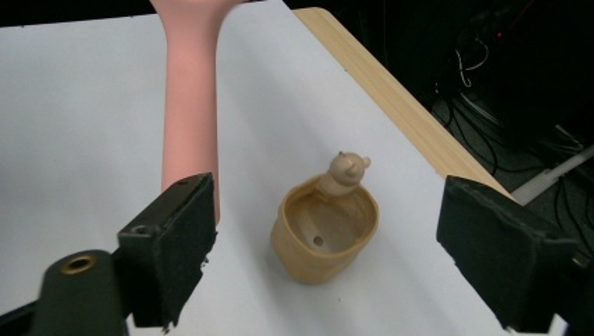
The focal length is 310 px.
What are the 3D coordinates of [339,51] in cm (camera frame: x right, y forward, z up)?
(7.3, 50.6, 19.7)

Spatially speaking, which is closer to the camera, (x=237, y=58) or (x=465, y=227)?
(x=465, y=227)

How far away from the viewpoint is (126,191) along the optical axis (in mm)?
286

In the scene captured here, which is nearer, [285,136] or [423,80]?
[285,136]

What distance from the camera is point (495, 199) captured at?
0.078m

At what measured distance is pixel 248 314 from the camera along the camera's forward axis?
24.7cm

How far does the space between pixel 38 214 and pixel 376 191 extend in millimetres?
322

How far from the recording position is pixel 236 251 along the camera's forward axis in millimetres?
274

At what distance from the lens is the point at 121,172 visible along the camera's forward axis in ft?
0.966

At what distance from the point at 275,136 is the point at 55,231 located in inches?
8.87

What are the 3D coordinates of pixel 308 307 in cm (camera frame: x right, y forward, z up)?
(1.1, 25.9, -11.8)

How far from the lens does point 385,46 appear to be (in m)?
1.377

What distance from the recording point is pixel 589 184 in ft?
4.558

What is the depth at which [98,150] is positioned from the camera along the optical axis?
303 mm

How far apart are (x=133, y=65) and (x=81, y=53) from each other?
6.2cm

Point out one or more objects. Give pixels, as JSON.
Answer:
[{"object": "brush handle", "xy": [189, 119]}]

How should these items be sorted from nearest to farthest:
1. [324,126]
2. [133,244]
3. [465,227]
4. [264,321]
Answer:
[133,244] → [465,227] → [264,321] → [324,126]

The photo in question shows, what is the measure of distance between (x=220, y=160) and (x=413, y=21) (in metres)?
1.212
